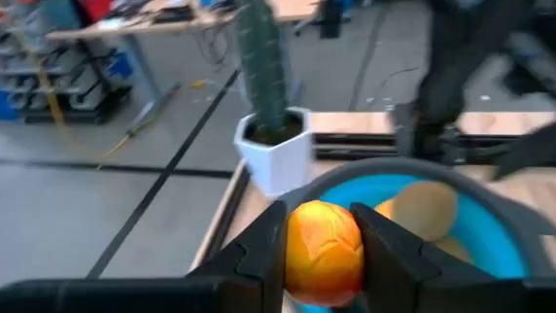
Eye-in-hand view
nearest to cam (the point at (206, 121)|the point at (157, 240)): The point at (157, 240).
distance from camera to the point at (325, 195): 1.1 ft.
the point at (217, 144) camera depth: 7.9 ft.
